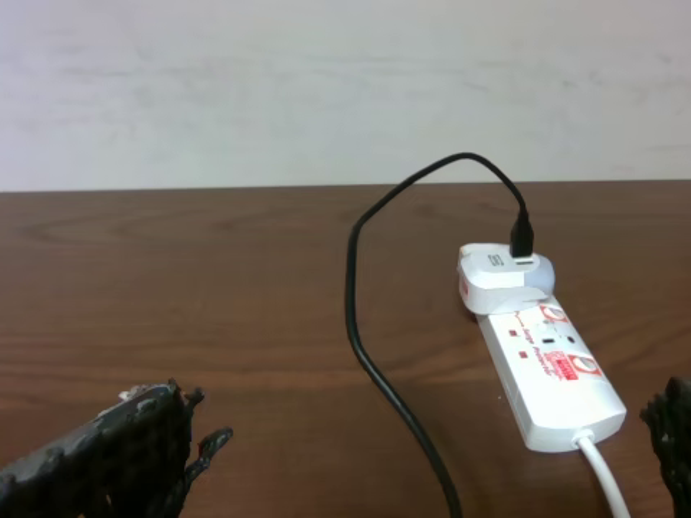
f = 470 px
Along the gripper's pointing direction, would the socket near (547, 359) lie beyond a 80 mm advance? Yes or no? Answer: yes
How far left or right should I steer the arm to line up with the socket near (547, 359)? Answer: right: 85 mm
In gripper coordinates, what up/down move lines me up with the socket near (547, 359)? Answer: down: 112 mm
